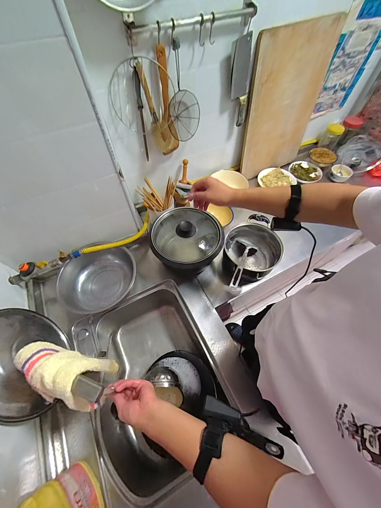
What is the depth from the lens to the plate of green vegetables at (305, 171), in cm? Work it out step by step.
Opposite edges: (288, 171), (322, 171)
True span parallel to the image plane ≈ 18.5 cm
Span in the image = 322 − 288 = 34 px
Focal length ≈ 200 px
Distance = focal length × true span ÷ span in the image = 200 × 18.5 ÷ 34 = 108.8 cm
